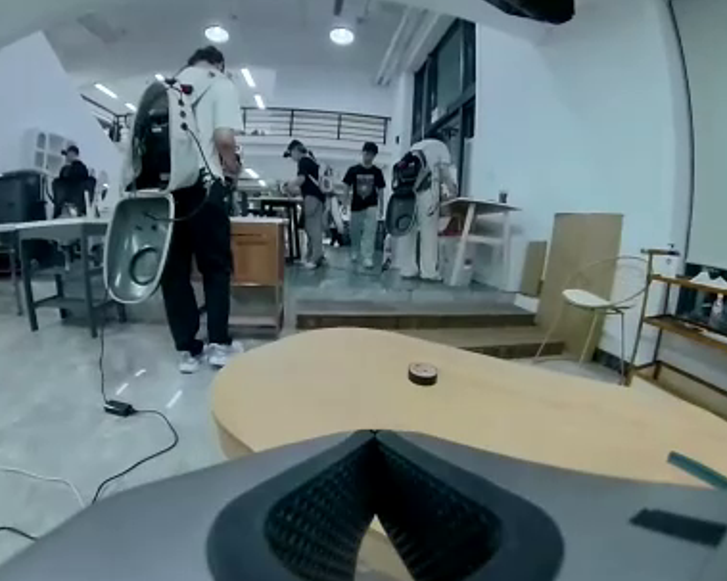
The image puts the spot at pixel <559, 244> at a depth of one hundred ninety-six centimetres.
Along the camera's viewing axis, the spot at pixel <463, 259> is two hundred thirty-eight centimetres out.
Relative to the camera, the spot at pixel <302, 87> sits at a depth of five hundred ten centimetres.
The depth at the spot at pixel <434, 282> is two hundred fifty-nine centimetres.
